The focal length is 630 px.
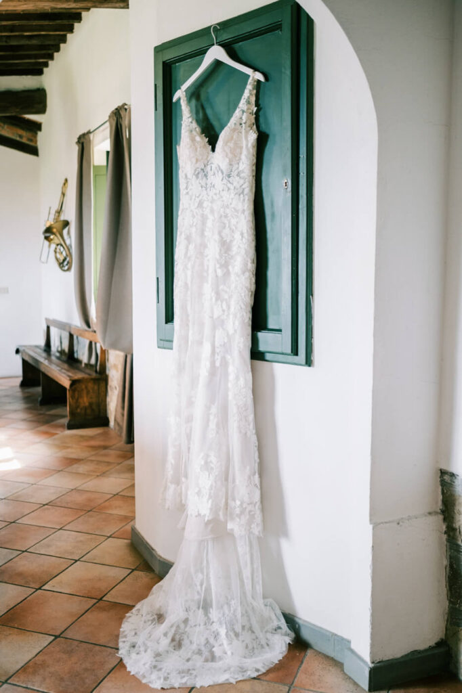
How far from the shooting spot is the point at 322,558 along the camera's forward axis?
7.74 feet

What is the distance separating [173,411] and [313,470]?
2.25ft

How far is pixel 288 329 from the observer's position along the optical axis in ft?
7.72

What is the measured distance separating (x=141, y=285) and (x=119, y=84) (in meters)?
2.80

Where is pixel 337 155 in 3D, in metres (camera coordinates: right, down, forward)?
(0.37, -0.67, 2.21)

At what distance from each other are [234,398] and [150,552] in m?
1.13

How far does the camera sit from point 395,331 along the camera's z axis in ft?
6.98

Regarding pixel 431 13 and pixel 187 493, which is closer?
pixel 431 13

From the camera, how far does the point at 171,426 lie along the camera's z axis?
2.71 m

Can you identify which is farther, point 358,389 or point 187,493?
point 187,493

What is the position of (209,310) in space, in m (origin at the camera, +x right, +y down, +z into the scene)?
(-0.09, -0.14, 2.52)

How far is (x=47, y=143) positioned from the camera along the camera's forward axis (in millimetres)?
8430

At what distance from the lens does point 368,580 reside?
2168 mm

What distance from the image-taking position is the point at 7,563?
316 cm

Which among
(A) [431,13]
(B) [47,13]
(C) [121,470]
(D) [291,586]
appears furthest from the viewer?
(B) [47,13]

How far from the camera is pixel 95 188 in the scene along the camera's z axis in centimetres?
636

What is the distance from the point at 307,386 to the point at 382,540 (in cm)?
60

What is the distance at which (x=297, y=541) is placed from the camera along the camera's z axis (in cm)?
244

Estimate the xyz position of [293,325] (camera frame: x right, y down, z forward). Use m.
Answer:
(0.23, -0.08, 2.34)

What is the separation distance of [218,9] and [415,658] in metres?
2.59

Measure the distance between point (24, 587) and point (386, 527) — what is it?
5.72ft

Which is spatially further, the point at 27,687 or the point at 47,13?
the point at 47,13

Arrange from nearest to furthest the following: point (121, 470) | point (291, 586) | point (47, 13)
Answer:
point (291, 586) < point (121, 470) < point (47, 13)
